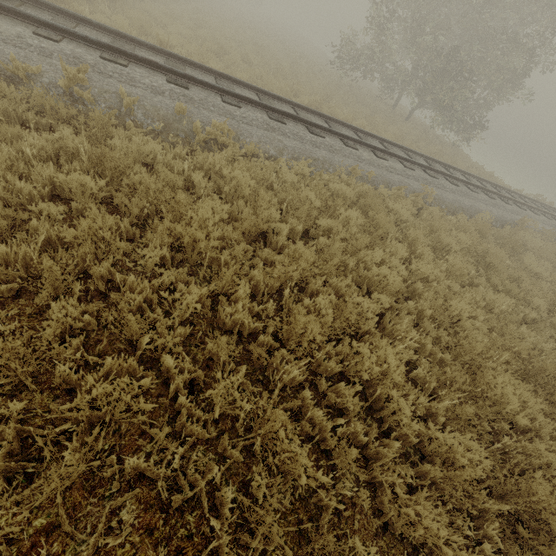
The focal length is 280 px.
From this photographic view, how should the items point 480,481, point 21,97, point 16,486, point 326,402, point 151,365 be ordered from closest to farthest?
point 16,486 < point 151,365 < point 326,402 < point 480,481 < point 21,97

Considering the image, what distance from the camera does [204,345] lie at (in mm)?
3361

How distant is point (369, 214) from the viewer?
6621 millimetres

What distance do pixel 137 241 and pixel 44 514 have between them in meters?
3.04

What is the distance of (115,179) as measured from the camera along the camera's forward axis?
14.1 feet

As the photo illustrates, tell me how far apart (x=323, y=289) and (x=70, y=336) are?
3.31 meters

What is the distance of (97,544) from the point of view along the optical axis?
2.02m

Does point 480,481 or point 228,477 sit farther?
point 480,481

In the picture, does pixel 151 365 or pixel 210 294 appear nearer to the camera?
pixel 151 365

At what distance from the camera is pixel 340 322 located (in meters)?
4.20

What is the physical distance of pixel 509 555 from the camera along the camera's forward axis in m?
2.98

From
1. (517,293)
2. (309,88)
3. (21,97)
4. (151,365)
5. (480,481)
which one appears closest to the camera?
(151,365)

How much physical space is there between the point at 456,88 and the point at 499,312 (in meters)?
17.0

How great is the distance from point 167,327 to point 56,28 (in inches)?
294

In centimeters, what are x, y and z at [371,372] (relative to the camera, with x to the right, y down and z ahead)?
(120, 121, 357)

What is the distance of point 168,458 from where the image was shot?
2.38 m

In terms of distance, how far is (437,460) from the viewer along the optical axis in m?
3.29

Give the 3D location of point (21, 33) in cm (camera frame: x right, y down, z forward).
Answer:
(-512, -488, 555)

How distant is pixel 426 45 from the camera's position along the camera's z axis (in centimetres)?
1675

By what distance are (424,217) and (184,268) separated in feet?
25.4

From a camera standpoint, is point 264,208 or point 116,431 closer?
point 116,431
